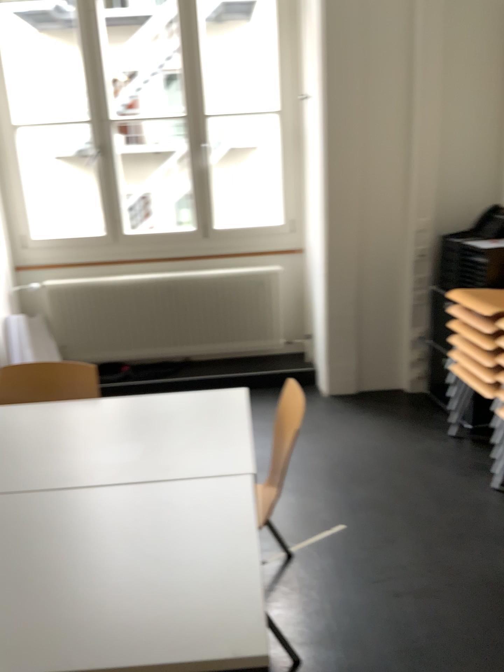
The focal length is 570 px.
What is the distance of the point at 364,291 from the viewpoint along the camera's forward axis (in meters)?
3.64

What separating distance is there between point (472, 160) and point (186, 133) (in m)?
1.82

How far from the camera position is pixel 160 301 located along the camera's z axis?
13.0ft

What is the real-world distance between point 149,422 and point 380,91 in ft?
7.95

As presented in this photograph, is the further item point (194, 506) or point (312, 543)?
point (312, 543)

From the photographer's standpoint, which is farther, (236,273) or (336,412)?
(236,273)

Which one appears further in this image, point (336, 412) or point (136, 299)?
point (136, 299)

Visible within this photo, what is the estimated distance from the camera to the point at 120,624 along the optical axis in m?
1.10

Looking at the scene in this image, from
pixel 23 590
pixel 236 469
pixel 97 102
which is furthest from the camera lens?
pixel 97 102

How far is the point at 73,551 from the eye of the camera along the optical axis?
1.31 m

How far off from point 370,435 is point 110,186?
2.32m

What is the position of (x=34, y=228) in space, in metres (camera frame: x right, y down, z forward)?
(-1.49, -0.69, 3.90)

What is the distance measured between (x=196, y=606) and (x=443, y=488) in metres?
1.90

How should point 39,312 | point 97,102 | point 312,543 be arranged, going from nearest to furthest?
1. point 312,543
2. point 97,102
3. point 39,312

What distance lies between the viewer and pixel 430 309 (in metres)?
3.72

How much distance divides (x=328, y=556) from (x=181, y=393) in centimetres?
91

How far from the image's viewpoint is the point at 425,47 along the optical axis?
3199 millimetres

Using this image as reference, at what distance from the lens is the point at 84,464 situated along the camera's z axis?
1.68 metres

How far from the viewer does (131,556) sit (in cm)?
128

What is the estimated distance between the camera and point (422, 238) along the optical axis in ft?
11.7

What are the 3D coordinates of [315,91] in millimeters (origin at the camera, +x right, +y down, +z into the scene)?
(365, -1346, 3215)

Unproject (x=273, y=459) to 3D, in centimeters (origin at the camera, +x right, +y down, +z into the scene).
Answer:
(8, 47, 202)

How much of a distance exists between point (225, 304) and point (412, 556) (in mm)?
2212
